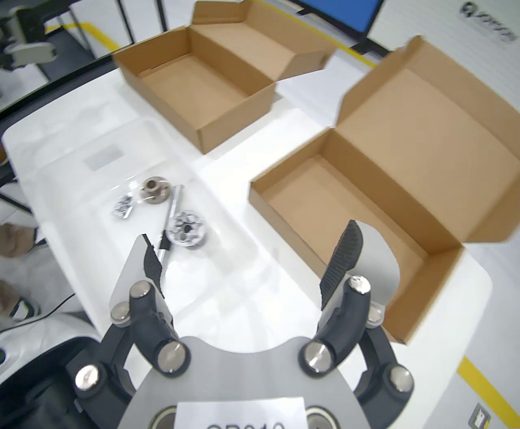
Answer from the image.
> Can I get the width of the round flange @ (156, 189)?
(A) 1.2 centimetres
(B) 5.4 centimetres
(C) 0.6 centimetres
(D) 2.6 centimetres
(B) 5.4 centimetres
